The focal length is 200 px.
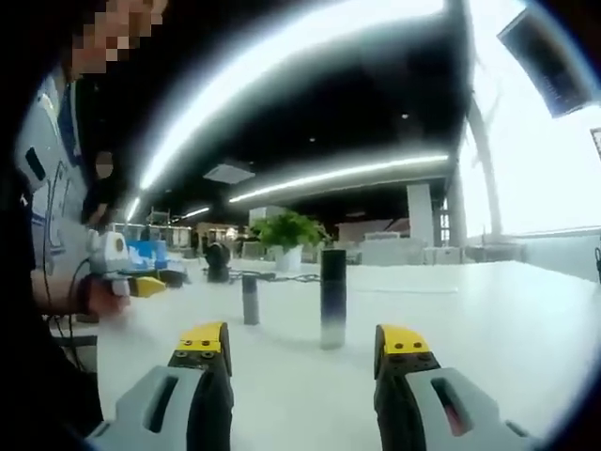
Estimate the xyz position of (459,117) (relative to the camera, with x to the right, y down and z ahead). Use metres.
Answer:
(2.371, -1.797, 2.063)

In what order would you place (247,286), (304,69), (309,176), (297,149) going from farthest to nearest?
1. (309,176)
2. (297,149)
3. (304,69)
4. (247,286)

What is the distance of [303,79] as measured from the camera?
5.811 ft

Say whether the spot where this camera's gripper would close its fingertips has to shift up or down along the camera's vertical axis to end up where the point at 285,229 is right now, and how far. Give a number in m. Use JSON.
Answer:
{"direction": "up", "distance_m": 0.066}

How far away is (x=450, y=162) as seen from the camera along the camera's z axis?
3398 millimetres

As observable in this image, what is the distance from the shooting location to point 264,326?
0.926ft

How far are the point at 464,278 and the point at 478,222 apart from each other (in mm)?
2792

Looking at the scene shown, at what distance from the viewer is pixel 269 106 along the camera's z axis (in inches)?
86.50

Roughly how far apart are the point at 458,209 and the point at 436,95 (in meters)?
2.79

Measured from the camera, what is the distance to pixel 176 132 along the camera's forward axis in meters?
2.28

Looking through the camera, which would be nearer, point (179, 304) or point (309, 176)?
point (179, 304)

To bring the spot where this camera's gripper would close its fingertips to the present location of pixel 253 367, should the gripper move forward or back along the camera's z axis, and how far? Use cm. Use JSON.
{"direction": "forward", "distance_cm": 3.5}

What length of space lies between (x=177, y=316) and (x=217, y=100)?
8.485ft

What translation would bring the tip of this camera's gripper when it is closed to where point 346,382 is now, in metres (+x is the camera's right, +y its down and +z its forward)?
(0.023, 0.080, 0.011)

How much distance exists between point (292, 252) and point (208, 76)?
215.3 cm

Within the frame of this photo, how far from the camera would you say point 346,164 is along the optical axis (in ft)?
12.65

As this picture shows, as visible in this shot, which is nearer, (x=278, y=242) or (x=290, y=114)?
(x=278, y=242)

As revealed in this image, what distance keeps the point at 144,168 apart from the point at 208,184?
67.58 inches

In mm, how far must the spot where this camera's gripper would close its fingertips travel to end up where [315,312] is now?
250

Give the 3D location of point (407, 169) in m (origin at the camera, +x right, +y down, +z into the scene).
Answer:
(2.229, -1.420, 3.989)

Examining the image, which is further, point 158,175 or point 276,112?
point 158,175

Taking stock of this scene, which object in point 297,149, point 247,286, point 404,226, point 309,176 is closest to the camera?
point 247,286

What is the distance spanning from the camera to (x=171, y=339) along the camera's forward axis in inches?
7.32

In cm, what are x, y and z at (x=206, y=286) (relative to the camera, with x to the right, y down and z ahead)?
(-32.8, 17.2, 55.6)

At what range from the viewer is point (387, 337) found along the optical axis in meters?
0.09

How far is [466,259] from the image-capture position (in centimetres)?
181.6

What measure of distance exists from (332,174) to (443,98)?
8.871 feet
